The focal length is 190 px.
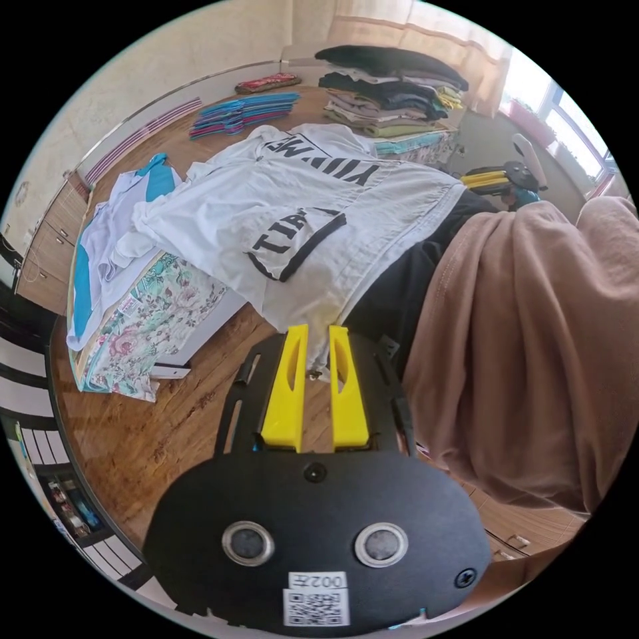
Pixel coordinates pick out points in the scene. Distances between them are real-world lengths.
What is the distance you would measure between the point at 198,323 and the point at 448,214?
64.7 centimetres

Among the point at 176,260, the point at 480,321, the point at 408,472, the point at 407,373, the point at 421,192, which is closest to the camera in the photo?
the point at 408,472

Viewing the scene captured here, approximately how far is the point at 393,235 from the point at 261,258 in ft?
0.515

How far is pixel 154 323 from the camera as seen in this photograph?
13.76 inches

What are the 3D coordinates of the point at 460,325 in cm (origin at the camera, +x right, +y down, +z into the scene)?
(10.9, 0.1, 12.5)

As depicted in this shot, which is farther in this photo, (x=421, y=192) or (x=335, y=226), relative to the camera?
(x=421, y=192)

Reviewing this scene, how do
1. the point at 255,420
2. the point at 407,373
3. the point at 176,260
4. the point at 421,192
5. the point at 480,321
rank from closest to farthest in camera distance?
the point at 255,420, the point at 480,321, the point at 407,373, the point at 421,192, the point at 176,260

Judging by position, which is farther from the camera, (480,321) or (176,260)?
(176,260)

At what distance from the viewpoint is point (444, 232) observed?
0.589 feet

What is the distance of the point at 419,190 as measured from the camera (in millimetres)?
226

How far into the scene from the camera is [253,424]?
63 millimetres

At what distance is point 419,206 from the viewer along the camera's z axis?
0.204 meters

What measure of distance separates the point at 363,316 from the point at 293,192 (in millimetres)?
277

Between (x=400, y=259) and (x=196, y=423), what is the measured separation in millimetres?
943

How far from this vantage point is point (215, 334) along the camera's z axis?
2.445 ft

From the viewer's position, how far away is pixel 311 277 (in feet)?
0.590

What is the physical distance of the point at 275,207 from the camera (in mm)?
274

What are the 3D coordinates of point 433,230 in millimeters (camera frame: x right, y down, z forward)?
(128, -107, 178)

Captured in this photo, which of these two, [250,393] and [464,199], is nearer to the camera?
[250,393]

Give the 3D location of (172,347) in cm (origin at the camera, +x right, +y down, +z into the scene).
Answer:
(-44.6, 6.8, 45.3)

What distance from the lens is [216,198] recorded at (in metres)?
0.295

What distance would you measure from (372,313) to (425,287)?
57mm

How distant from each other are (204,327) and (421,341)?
0.675 m
